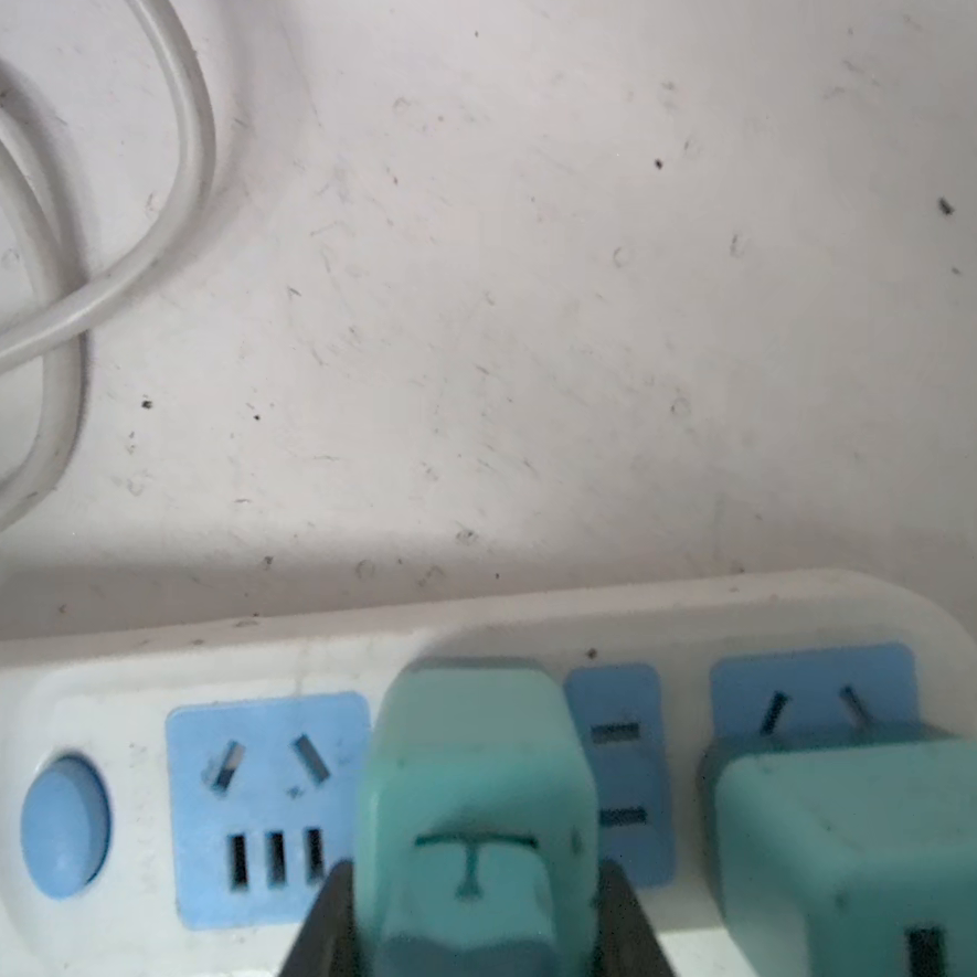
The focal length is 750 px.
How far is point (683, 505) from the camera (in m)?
0.15
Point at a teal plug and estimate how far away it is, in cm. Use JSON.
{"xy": [470, 857], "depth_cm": 7.6}
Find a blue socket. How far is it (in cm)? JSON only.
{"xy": [266, 807], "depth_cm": 12.1}
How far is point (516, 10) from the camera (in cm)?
15.4
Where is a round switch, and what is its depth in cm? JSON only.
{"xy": [67, 818], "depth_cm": 12.0}
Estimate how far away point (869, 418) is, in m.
0.15
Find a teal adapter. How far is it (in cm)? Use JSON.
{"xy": [945, 912], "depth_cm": 8.4}
